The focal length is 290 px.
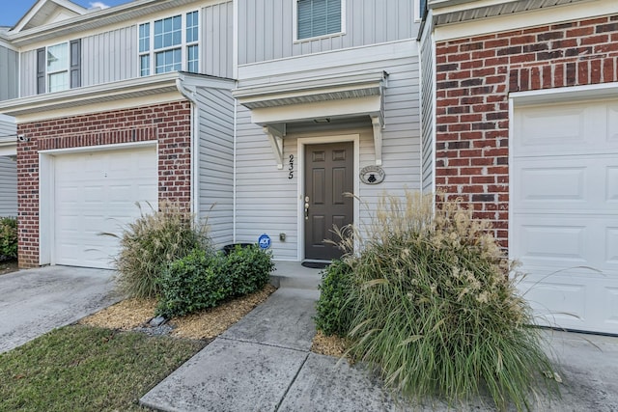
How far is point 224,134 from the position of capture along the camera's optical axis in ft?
17.0

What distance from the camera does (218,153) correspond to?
198 inches

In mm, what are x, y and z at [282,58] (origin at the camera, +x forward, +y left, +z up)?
(5203, 479, 2667)

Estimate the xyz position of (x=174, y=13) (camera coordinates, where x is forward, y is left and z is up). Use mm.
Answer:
(6164, 2880, 4130)

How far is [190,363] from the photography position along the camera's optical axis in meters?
2.31

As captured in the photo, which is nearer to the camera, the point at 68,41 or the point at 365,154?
the point at 365,154

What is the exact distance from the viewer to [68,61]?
7.16 meters

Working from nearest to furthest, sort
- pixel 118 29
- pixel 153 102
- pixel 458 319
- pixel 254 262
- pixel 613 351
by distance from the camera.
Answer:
1. pixel 458 319
2. pixel 613 351
3. pixel 254 262
4. pixel 153 102
5. pixel 118 29

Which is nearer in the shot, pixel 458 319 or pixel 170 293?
pixel 458 319

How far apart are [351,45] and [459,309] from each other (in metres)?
4.47

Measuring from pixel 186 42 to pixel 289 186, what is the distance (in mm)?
3906

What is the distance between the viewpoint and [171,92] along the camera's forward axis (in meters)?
4.46

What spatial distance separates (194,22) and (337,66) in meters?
3.40

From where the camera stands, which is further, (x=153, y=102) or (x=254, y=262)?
(x=153, y=102)

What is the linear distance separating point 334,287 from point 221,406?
1.31 metres

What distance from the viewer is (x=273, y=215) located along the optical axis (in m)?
5.29

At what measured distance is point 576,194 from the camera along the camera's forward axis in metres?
2.68

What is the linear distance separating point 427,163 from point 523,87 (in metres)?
1.27

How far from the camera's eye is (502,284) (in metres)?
2.04

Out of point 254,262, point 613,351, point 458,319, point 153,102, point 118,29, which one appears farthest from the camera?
point 118,29

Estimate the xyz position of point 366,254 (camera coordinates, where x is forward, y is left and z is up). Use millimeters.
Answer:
(2420, -482, -405)

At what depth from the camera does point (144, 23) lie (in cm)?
643

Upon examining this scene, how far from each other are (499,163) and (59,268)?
22.8 ft
